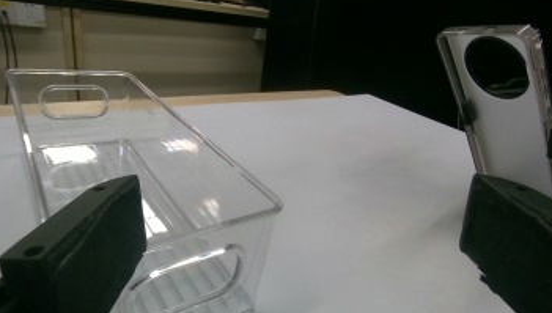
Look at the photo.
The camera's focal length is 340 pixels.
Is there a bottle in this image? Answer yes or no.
no
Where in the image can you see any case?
column 504, row 126
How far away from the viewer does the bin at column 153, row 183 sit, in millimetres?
287 mm
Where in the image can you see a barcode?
barcode not visible
